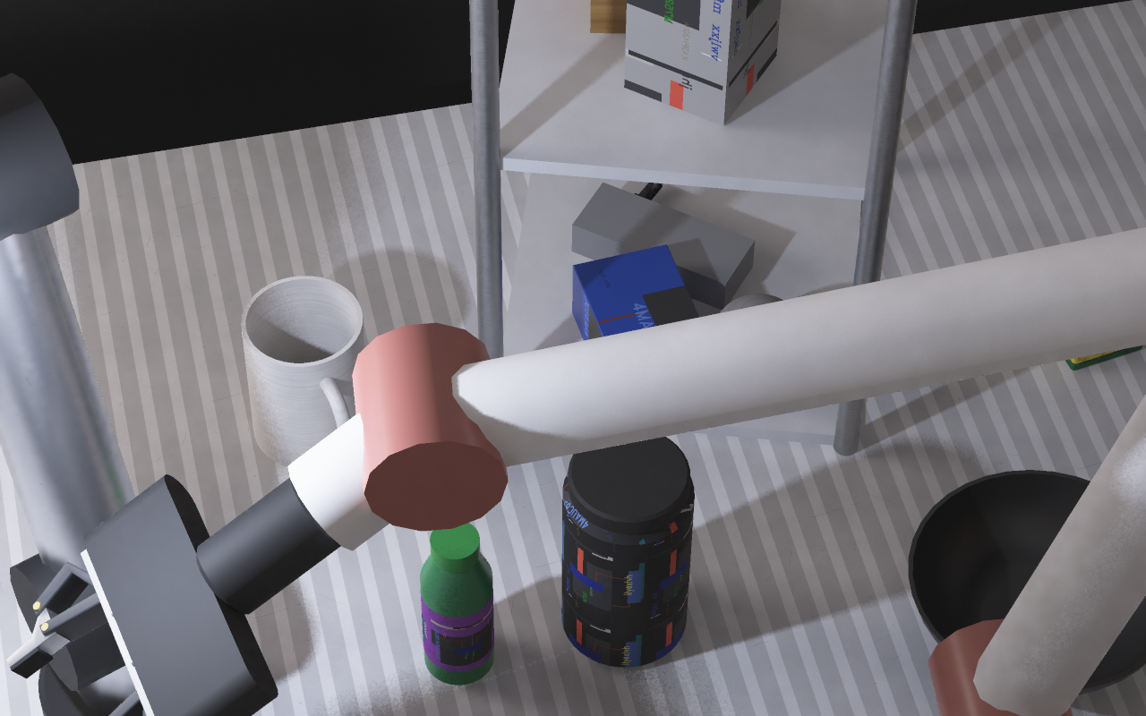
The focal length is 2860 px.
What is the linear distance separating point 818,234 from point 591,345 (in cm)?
63.6

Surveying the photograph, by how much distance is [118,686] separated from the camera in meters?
1.71

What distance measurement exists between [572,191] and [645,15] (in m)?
0.34

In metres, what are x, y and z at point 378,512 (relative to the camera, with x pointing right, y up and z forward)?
(-0.099, -0.078, 1.451)

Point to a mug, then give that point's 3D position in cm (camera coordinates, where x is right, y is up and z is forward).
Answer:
[300,336], at (-18.3, 1.4, 191.8)

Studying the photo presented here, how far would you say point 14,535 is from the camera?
6.132ft

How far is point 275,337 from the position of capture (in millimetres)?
1907

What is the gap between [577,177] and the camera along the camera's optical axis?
6.796 feet

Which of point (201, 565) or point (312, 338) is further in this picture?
point (312, 338)

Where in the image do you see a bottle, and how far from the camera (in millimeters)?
(457, 607), 1732 millimeters

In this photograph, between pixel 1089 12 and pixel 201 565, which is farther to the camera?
pixel 1089 12

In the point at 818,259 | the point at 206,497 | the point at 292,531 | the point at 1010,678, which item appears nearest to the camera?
the point at 292,531

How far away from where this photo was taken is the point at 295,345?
192.3cm

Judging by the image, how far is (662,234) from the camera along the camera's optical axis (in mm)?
1997

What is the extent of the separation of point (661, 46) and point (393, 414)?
0.41 meters

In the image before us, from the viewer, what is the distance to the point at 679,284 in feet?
6.35

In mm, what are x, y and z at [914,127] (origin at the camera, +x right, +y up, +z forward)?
(253, 171, 2123)

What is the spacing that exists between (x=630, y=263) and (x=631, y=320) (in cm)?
5.2

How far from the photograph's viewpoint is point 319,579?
184.8 centimetres
